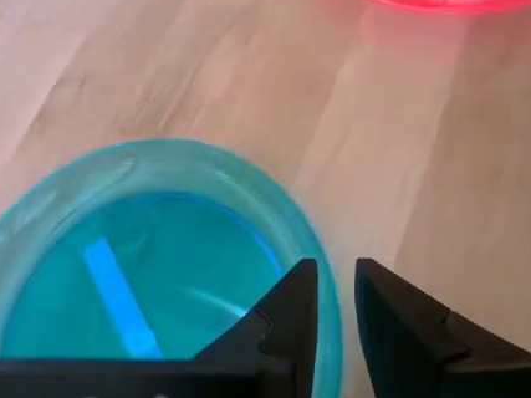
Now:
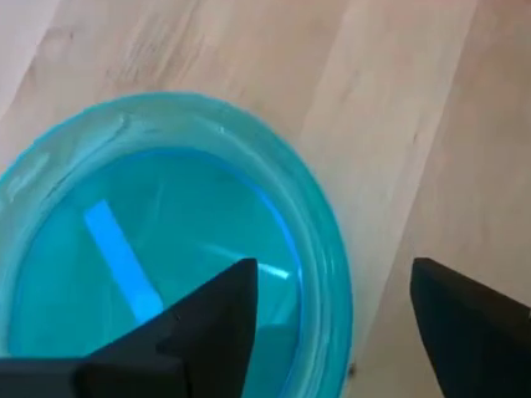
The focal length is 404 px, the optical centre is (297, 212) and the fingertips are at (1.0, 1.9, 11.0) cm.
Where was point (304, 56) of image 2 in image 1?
[300, 111]
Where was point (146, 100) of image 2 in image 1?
[151, 146]
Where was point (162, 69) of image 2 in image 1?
[166, 118]
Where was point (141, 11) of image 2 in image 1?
[149, 66]
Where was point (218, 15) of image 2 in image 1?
[221, 72]
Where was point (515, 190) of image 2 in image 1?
[494, 237]
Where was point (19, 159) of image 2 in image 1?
[25, 197]
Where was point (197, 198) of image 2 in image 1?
[195, 239]
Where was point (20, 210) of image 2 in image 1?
[22, 244]
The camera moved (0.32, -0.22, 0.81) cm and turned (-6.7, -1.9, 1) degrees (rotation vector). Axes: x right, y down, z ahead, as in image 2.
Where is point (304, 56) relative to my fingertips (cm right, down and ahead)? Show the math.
Same point in image 1: (300, 111)
Lens distortion: small
Without the rotation = (300, 111) rotated by (6.7, 1.9, -1) degrees = (312, 59)
Disparity in x = 312 - 304 = 8 px, too small to triangulate
Estimated depth: about 16.2 cm
Right of the camera = (x - centre x) * depth / focal length = (304 - 297) * 16.2 / 404 = 0.3 cm
Down from the camera = (y - centre y) * depth / focal length = (56 - 212) * 16.2 / 404 = -6.3 cm
From the fingertips = (right, down, depth) - fingertips = (0.3, -6.3, 16.2) - (1.0, 1.9, 11.0) = (-0.7, -8.2, 5.2) cm
Would the fingertips close on that exact spot? no
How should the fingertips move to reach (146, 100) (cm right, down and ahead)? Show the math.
Same point in image 1: (151, 146)
Lens distortion: small
Without the rotation = (151, 146) rotated by (6.7, 1.9, -1) degrees = (161, 100)
Disparity in x = 161 - 146 = 15 px
Pixels from centre = 161 - 297 = -136 px
Depth = (focal length * move right - pixels from centre * move ahead) / disparity = (404 * 0.32 - (-136) * 0.81) / 15 = (129.28 - (-110.16)) / 15 = 239.44 / 15 = 16.0 cm
Right of the camera = (x - centre x) * depth / focal length = (146 - 297) * 16.0 / 404 = -6.0 cm
Down from the camera = (y - centre y) * depth / focal length = (100 - 212) * 16.0 / 404 = -4.4 cm
From the fingertips = (right, down, depth) - fingertips = (-6.0, -4.4, 16.0) - (1.0, 1.9, 11.0) = (-7.0, -6.3, 5.0) cm
Would the fingertips close on that exact spot? no
